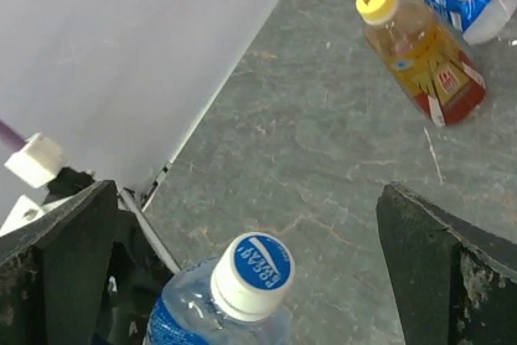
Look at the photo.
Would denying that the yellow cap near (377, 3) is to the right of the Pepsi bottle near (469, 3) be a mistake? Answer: no
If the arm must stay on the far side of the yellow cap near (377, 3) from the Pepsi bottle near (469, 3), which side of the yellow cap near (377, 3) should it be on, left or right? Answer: left
